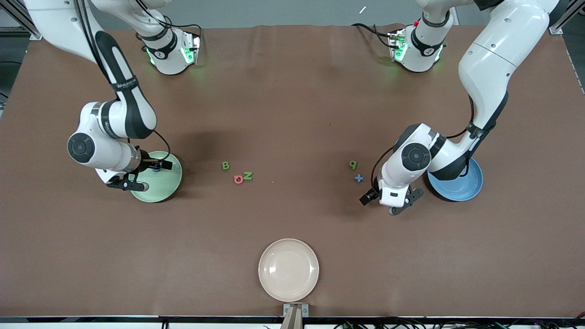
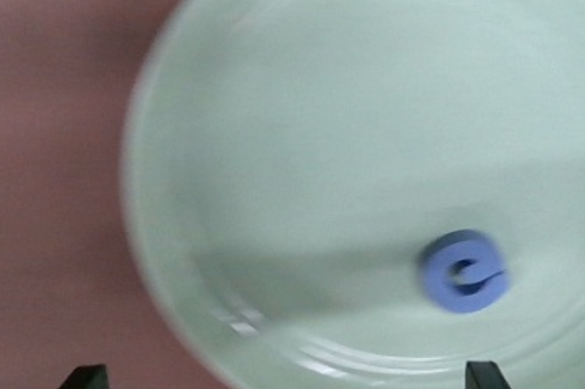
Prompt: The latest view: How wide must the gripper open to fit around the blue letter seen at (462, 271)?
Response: About 0.031 meters across.

